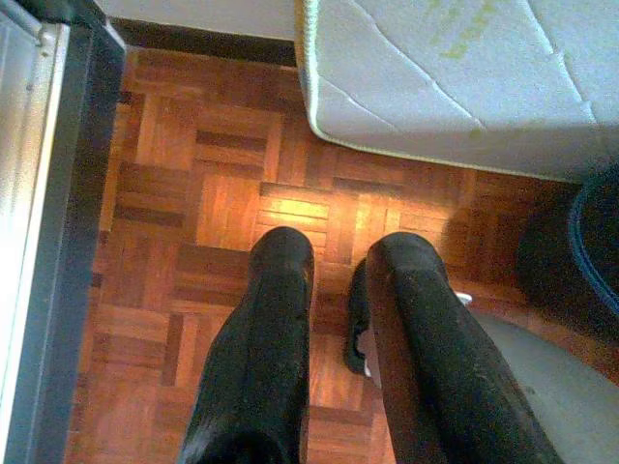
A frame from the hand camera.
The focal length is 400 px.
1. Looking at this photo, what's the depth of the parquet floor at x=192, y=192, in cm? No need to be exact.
68
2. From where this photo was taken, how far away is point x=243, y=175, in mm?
676
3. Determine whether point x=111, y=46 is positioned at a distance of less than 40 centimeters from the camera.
No.
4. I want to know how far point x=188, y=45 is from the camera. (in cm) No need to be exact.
67
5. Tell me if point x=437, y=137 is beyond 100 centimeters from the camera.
No.
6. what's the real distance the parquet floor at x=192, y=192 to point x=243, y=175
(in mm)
93
